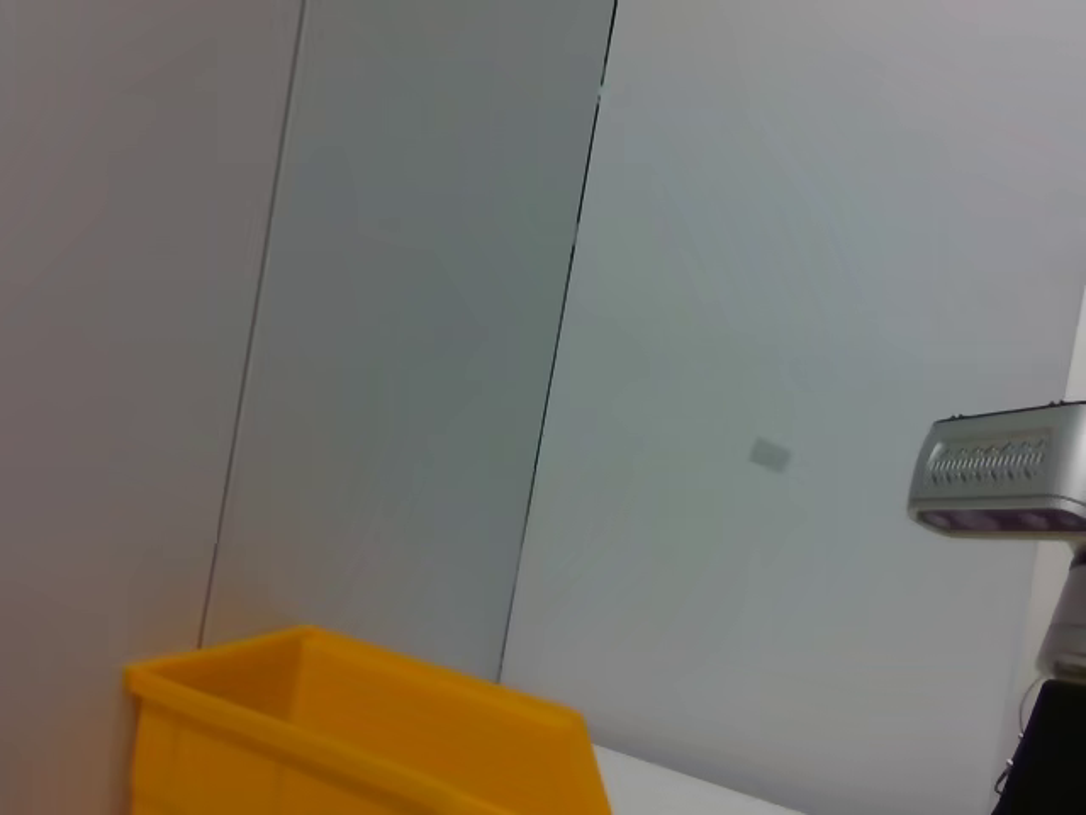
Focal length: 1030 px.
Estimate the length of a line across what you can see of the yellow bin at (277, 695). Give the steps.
Physical span ≈ 21.9 cm
Edge pixels: (139, 721), (582, 721)
Apparent span = 582 - 139 = 443 px
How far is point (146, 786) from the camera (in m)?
0.502
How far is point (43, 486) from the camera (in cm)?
44.0
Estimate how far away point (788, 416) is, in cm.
86.5
